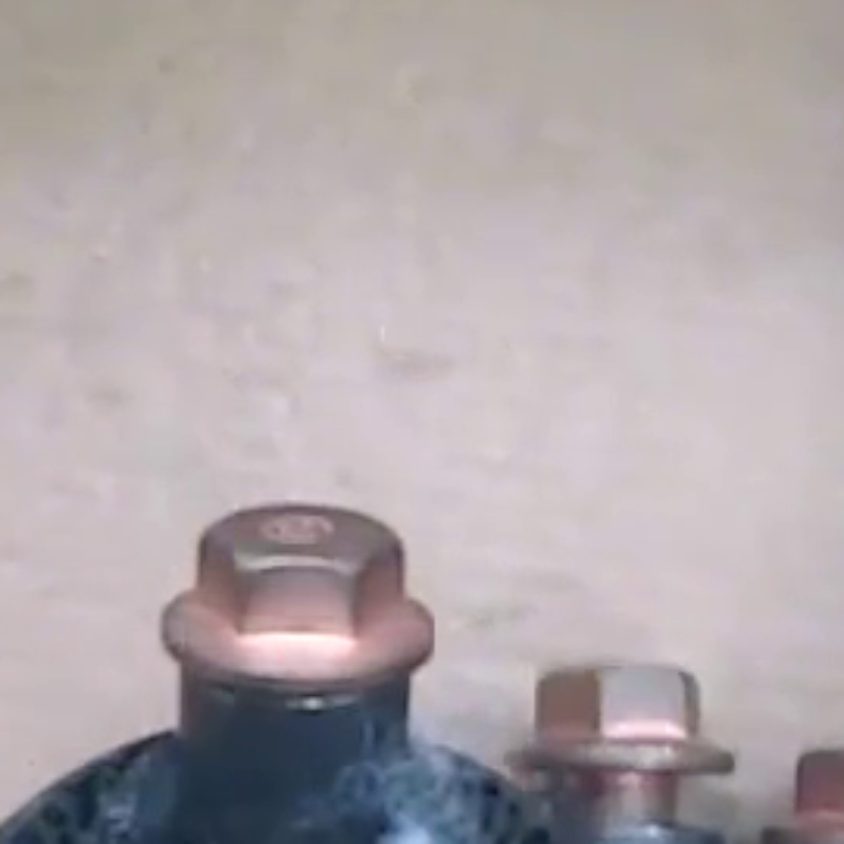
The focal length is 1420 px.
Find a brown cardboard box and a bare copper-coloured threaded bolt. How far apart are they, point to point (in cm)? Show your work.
Brown cardboard box: pixel (786, 211), depth ≈ 16.6 cm
Bare copper-coloured threaded bolt: pixel (617, 742), depth ≈ 13.1 cm
Difference in the image plane ≈ 6.1 cm
Depth difference = 16.6 − 13.1 = 3.5 cm
Total distance = √(difference in the image plane² + depth difference²) = √(6.1² + 3.5²) = 7.0 cm
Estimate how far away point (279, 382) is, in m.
0.17
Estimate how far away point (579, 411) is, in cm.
16.5
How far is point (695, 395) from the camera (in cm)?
16.2
